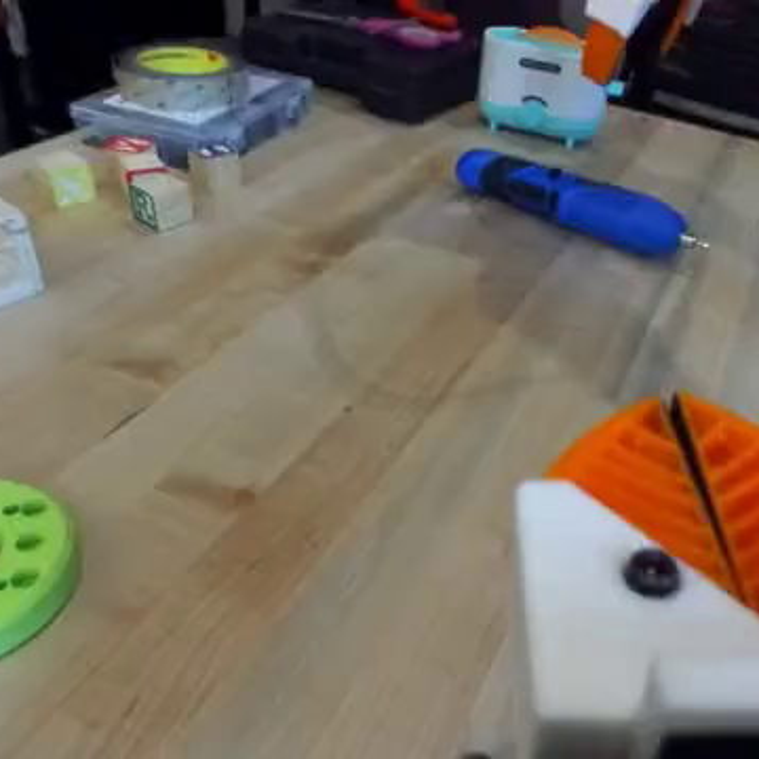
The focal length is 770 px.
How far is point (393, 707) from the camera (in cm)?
29.6
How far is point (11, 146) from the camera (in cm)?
254.7
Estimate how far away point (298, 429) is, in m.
0.413
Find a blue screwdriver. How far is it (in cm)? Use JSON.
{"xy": [570, 201], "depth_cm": 61.9}
